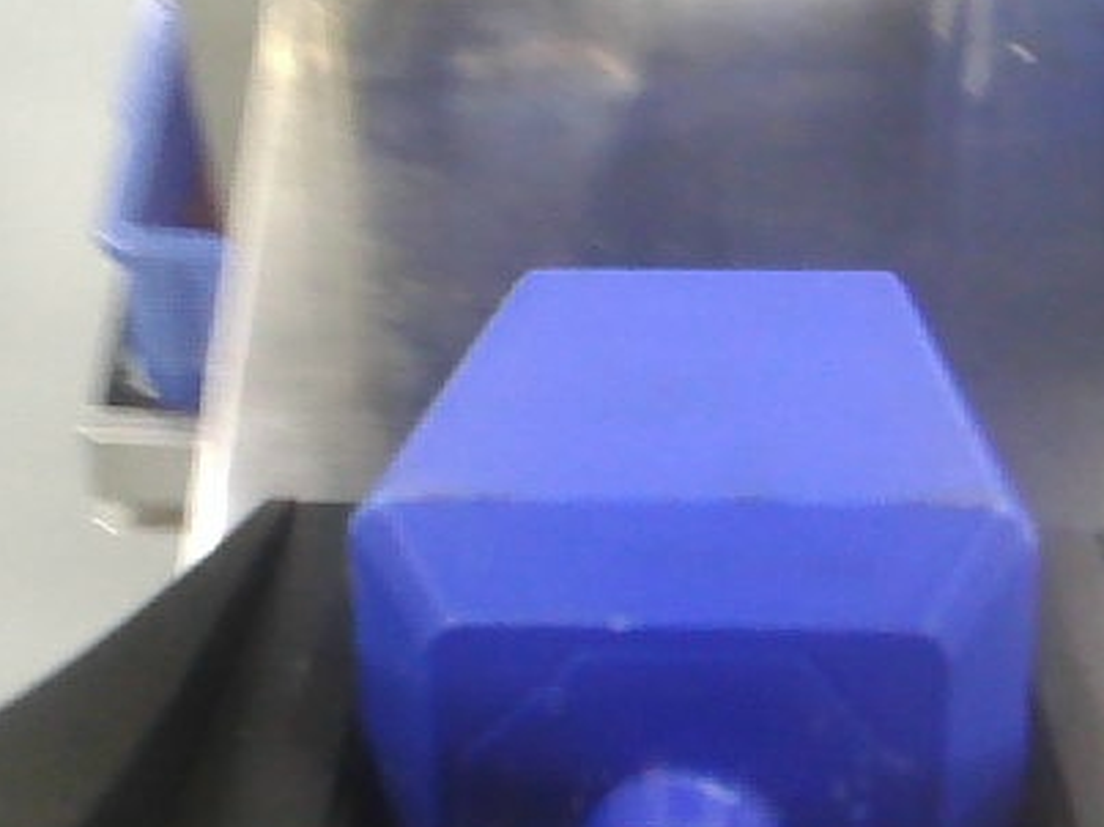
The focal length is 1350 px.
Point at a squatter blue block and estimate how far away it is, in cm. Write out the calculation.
Position in the image: (699, 546)
Edges: (360, 654), (1031, 654)
Apparent size = 1031 − 360 = 671 px
Physical size ≈ 4.1 cm
Distance from the camera = focal length × physical size ÷ apparent size = 1350 × 4.1 ÷ 671 = 8.2 cm
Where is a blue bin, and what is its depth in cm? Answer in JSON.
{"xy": [162, 250], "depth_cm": 78.8}
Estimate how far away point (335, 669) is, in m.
0.09
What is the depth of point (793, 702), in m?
0.08
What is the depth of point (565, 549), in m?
0.08
